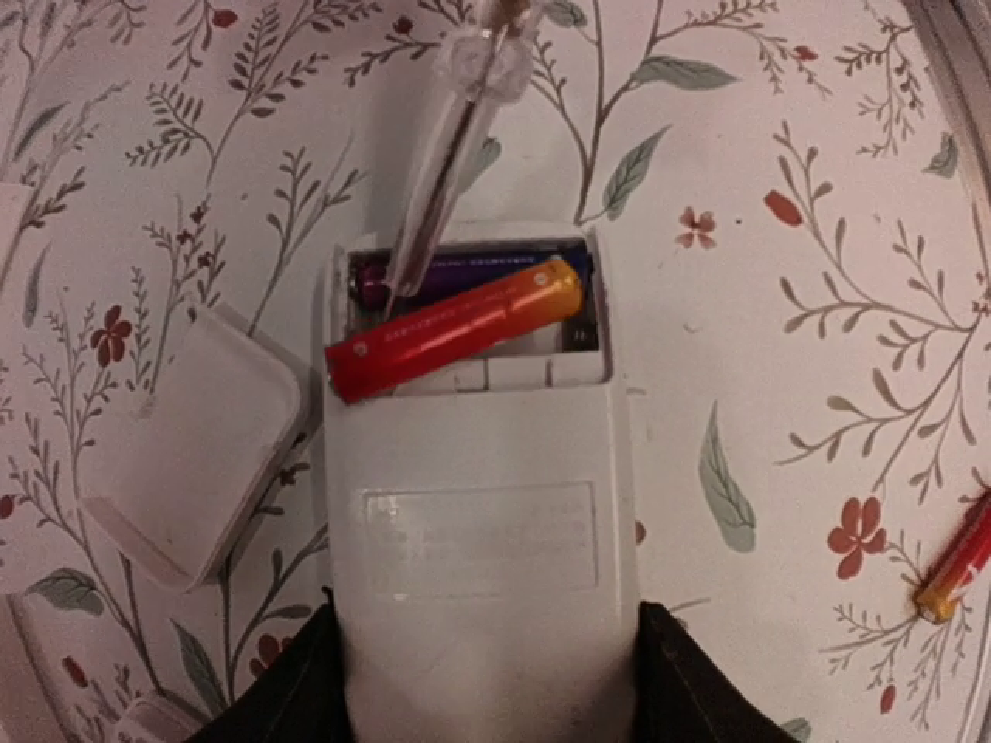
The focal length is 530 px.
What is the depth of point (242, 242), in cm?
11.1
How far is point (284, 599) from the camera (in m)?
0.097
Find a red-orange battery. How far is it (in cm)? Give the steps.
Location: (404, 349)
Opposite edges: (332, 378), (578, 280)
Size in the image = √((578 − 332)² + (378 − 280)²) = 265 px
Real size ≈ 4.5 cm
Distance = focal length × real size ÷ size in the image = 530 × 4.5 ÷ 265 = 9.0 cm
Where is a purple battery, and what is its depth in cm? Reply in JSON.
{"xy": [456, 271], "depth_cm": 9.5}
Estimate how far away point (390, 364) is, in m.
0.085
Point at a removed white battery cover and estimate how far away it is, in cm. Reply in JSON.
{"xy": [191, 463], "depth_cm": 9.9}
